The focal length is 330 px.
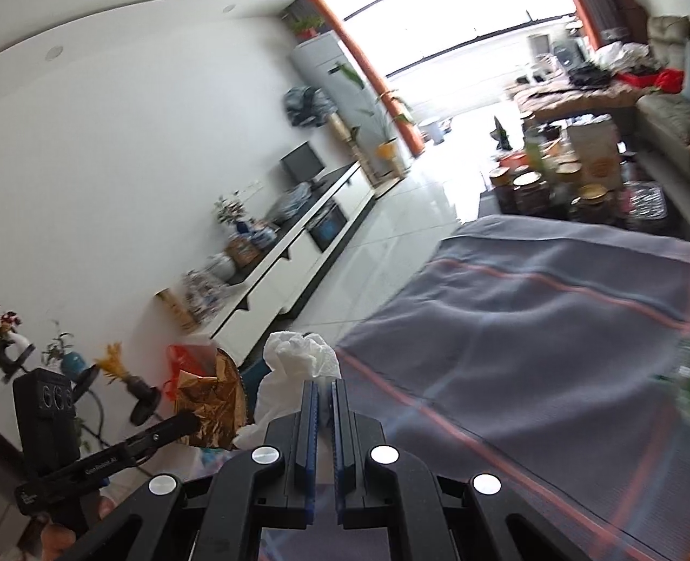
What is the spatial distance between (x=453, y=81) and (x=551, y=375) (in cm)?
470.8

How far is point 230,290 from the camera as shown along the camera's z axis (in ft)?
5.994

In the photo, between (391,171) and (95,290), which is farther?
(391,171)

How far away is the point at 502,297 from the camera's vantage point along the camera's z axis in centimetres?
25.2

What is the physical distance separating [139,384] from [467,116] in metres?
4.439

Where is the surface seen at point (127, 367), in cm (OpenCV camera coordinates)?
(-117.1, 45.6, 147.6)

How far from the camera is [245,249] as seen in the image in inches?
78.60

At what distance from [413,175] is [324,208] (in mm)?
1216

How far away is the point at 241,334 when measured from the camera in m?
1.723

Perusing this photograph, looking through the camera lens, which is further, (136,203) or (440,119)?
(440,119)

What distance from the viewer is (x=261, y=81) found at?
2605mm

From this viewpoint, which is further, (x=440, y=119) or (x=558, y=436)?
(x=440, y=119)

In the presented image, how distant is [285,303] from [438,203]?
1311 mm

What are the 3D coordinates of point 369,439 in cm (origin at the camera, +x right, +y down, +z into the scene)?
(0.7, 4.5, 8.6)

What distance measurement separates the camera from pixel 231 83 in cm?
235.4

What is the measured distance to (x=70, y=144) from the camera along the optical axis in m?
1.359

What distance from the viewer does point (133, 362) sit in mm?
1508
